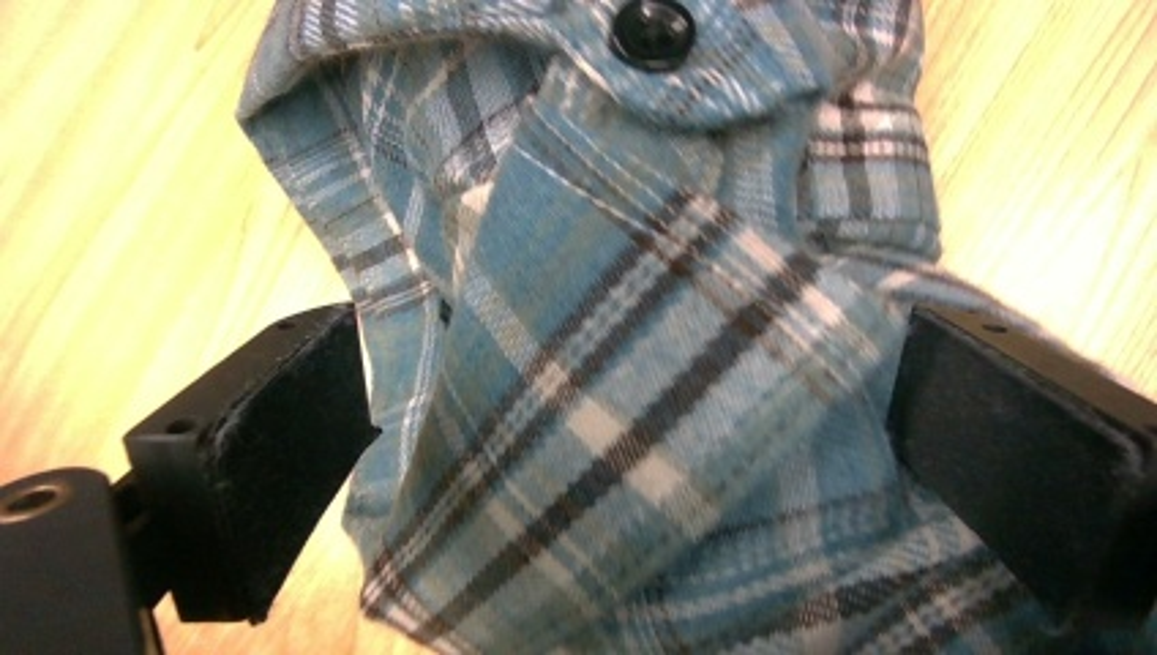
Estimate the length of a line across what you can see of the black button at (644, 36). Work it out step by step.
Real size: about 1.1 cm
Edges: (609, 36), (694, 36)
Size in pixels = 694 - 609 = 85 px
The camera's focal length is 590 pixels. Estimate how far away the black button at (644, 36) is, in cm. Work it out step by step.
Depth = focal length * real size / size in pixels = 590 * 1.1 / 85 = 7.6 cm
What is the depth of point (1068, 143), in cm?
15.8
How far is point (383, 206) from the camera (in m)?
0.166
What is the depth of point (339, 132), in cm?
16.3
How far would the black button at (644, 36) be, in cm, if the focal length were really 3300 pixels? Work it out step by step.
Depth = focal length * real size / size in pixels = 3300 * 1.1 / 85 = 42.7 cm
